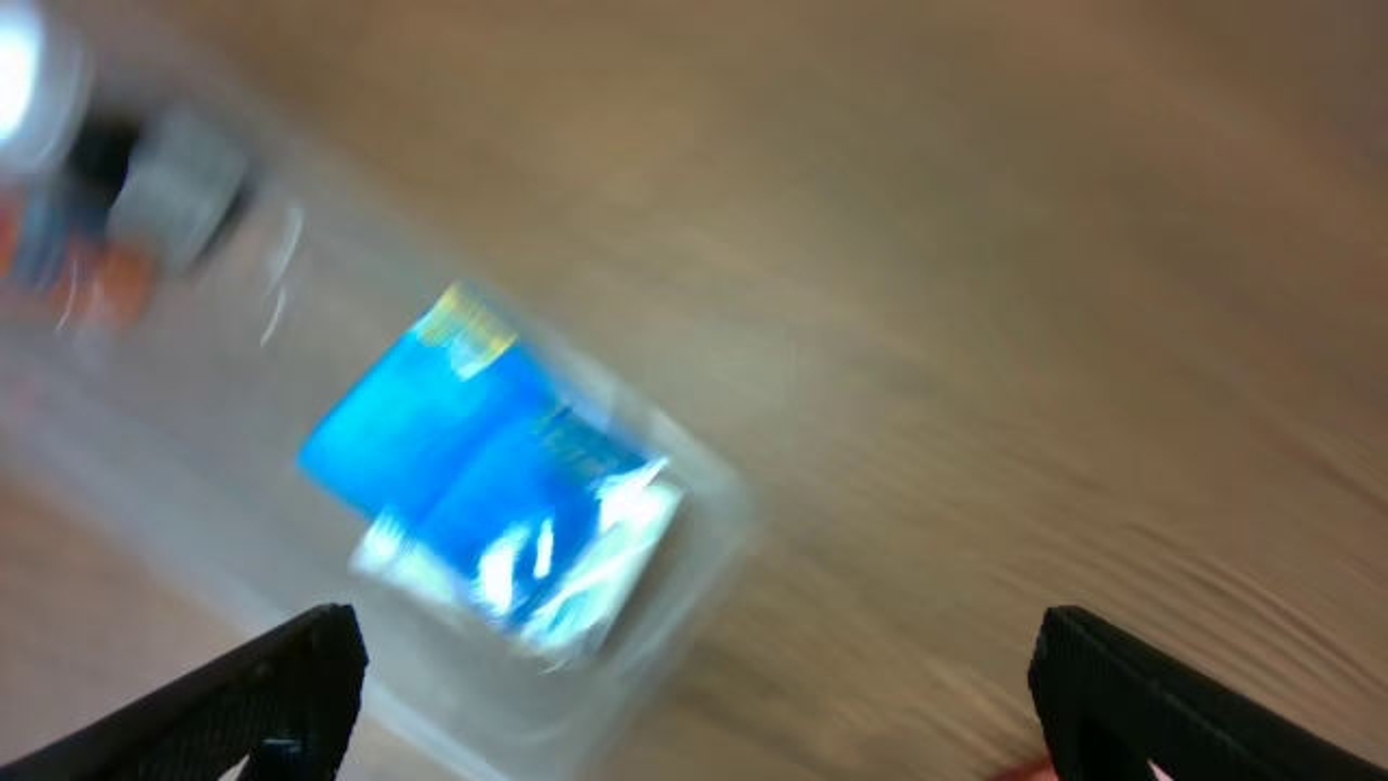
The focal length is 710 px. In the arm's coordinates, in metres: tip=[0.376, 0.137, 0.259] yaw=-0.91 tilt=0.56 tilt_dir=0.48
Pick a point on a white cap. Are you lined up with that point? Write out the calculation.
White cap: pixel (46, 66)
Spot straight below the gripper: (633, 527)
Error right in the image ~ -0.218 m
Error up in the image ~ 0.168 m
Image right, in the arm's axes = (cos(yaw), sin(yaw)) = (cos(-0.91), sin(-0.91)) = (0.614, -0.790)
Image up, in the arm's axes = (-sin(yaw), cos(yaw)) = (0.790, 0.614)
Move = error right * image right + error up * image up = -0.218 * (0.614, -0.790) + 0.168 * (0.790, 0.614) = (-0.001, 0.275) m
New position = tip + move = (0.376, 0.137) + (-0.001, 0.275) = (0.375, 0.412) m
Length of the move = sqrt((-0.001)**2 + 0.275**2) = 0.275 m
Lined up (within 0.02 m)? 0.275 >= 0.02, so no
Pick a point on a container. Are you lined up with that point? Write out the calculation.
Container: pixel (161, 413)
Spot straight below the gripper: (633, 527)
Error right in the image ~ -0.230 m
Error up in the image ~ 0.050 m
Image right, in the arm's axes = (cos(yaw), sin(yaw)) = (cos(-0.91), sin(-0.91)) = (0.614, -0.790)
Image up, in the arm's axes = (-sin(yaw), cos(yaw)) = (0.790, 0.614)
Move = error right * image right + error up * image up = -0.230 * (0.614, -0.790) + 0.050 * (0.790, 0.614) = (-0.102, 0.212) m
New position = tip + move = (0.376, 0.137) + (-0.102, 0.212) = (0.274, 0.349) m
Length of the move = sqrt((-0.102)**2 + 0.212**2) = 0.235 m
Lined up (within 0.02 m)? 0.235 >= 0.02, so no
